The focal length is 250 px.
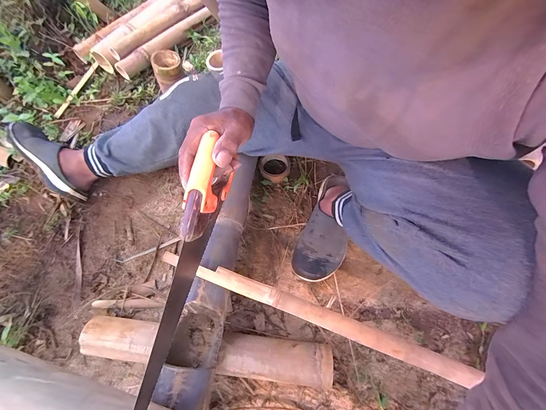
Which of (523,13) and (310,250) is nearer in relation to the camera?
(523,13)

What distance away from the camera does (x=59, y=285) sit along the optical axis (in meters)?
0.586

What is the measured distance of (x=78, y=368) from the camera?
1.720ft

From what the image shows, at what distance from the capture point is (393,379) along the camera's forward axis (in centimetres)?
47.2

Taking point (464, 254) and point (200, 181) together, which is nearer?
point (464, 254)

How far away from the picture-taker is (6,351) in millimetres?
346

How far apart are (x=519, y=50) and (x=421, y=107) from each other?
66mm

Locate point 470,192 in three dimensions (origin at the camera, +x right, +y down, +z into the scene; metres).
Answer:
(0.182, -0.011, 0.229)

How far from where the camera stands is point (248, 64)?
36.3cm

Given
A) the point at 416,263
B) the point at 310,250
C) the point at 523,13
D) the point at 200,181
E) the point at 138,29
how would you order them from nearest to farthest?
the point at 523,13 → the point at 416,263 → the point at 200,181 → the point at 310,250 → the point at 138,29

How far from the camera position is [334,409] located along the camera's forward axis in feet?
1.512

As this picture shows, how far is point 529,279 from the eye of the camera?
182 mm

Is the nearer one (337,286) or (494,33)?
(494,33)

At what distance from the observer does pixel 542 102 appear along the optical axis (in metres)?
0.130

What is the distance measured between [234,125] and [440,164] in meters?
0.245

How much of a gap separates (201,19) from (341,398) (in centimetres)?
120.8

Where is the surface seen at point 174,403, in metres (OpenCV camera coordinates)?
(-0.142, 0.284, 0.355)

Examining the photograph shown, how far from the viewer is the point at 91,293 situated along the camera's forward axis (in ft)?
1.889

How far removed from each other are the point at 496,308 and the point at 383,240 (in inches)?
4.74

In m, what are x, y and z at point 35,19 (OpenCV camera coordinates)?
(-0.840, -0.657, 0.877)

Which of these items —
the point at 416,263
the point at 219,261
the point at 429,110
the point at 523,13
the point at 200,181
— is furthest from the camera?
the point at 219,261

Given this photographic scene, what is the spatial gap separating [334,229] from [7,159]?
3.114ft

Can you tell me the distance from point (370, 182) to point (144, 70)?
0.880 meters
